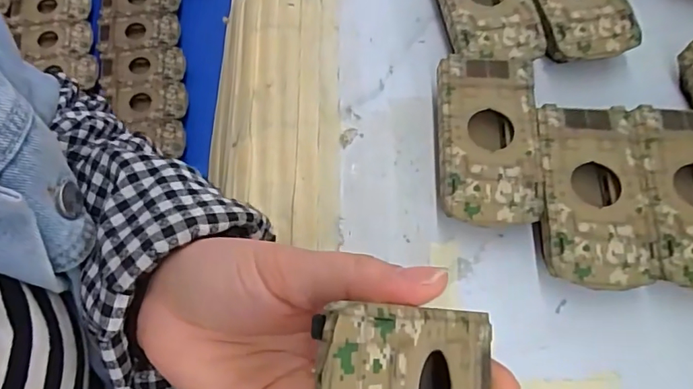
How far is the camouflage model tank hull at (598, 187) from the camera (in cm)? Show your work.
Opposite edges: (600, 109), (601, 290)
Physical size ≈ 9.5 cm
Size in pixels = sqrt((601 - 600)^2 + (290 - 109)^2) = 181 px
Focal length ≈ 500 px
Depth = focal length * physical size / size in pixels = 500 * 9.5 / 181 = 26.2 cm
